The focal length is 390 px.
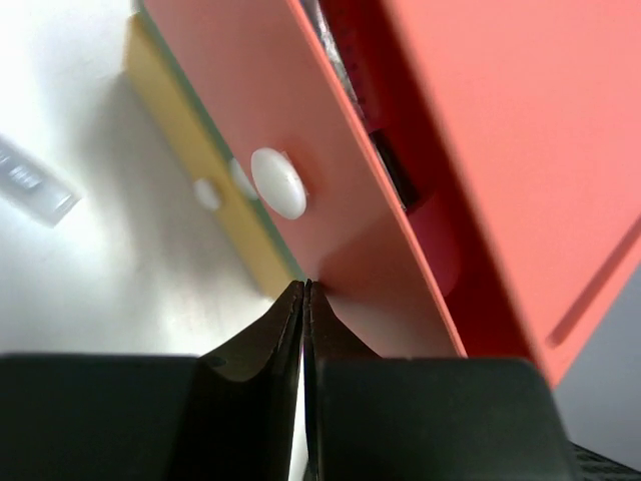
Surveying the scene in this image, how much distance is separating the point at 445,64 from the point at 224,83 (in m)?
0.06

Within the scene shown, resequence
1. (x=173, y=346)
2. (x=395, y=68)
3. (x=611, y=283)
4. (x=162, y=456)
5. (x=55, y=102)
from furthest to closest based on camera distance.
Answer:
(x=173, y=346) → (x=55, y=102) → (x=611, y=283) → (x=395, y=68) → (x=162, y=456)

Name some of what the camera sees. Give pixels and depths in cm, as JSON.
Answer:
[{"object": "red top drawer", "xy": [331, 215], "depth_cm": 11.1}, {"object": "white knob", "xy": [277, 184], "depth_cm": 10.8}, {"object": "yellow bottom drawer", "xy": [190, 160], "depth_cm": 25.1}]

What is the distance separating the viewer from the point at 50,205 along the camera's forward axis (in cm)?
22.8

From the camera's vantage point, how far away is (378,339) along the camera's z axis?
0.443 feet

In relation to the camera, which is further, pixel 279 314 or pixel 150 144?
pixel 150 144

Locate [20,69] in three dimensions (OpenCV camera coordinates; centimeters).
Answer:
(-17.4, -10.2, 22.5)

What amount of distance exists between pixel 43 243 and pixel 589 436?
19.70 inches

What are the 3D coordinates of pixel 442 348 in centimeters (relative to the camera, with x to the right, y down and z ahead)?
(3.3, 2.8, 10.7)

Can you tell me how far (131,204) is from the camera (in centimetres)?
25.6

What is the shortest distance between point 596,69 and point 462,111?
0.225 ft

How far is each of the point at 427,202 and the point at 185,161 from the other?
203mm

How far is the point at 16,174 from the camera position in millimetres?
215

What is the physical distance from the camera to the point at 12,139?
22.4 centimetres

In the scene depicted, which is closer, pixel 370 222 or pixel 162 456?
pixel 162 456

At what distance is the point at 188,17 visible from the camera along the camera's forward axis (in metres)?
0.11

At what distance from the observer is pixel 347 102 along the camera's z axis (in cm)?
8.3

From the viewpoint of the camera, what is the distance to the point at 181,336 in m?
0.27
